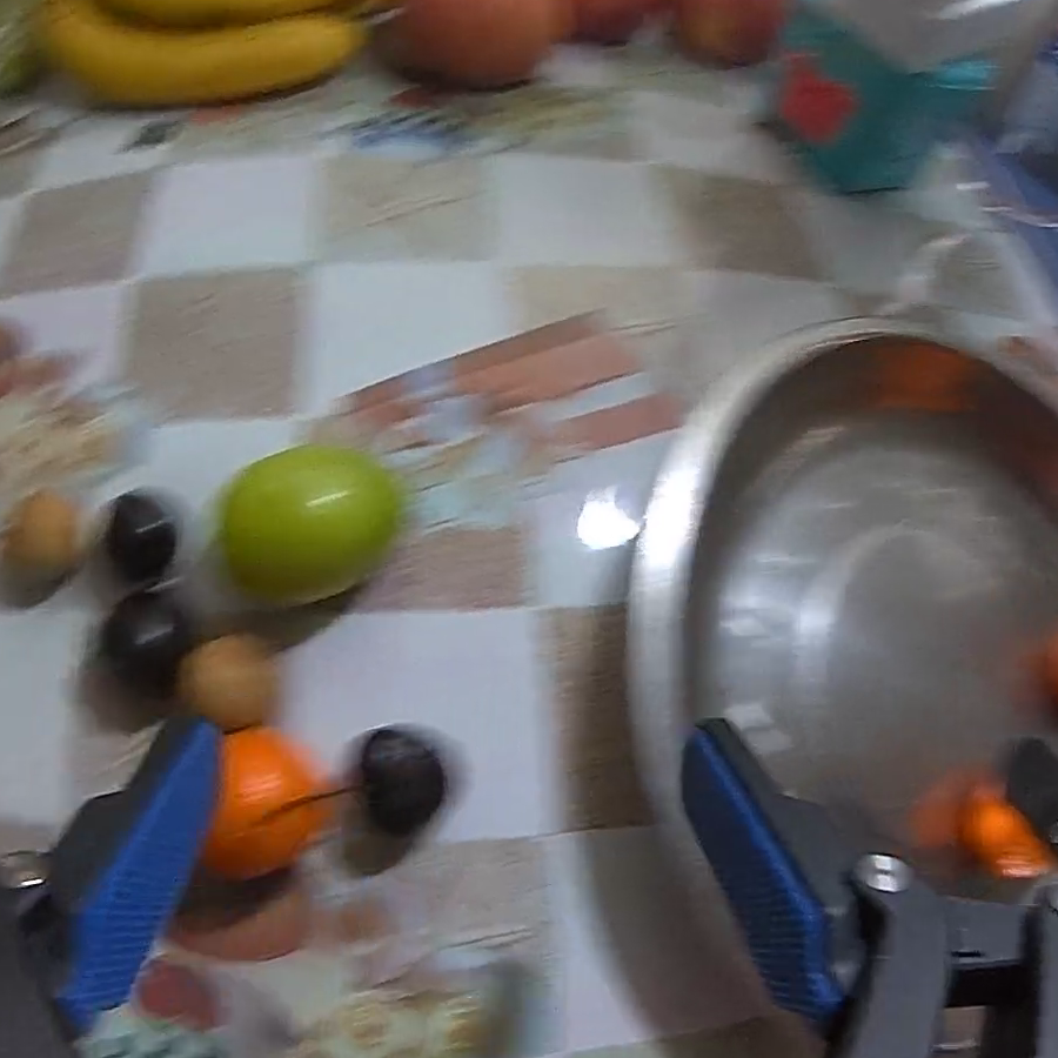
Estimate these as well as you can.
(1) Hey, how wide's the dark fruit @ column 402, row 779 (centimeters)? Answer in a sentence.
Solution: The real-world width of the dark fruit @ column 402, row 779 is close to 2.1 cm.
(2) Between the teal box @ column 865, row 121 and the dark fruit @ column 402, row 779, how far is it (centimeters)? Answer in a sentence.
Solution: The distance separating the dark fruit @ column 402, row 779 and the teal box @ column 865, row 121 is roughly 31.0 cm.
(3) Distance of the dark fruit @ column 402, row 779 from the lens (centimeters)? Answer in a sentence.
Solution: In camera coordinates, the dark fruit @ column 402, row 779 has a depth of 16.0 cm.
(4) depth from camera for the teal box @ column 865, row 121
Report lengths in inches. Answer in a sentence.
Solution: The camera sees the teal box @ column 865, row 121 at a depth of 9.2 in.
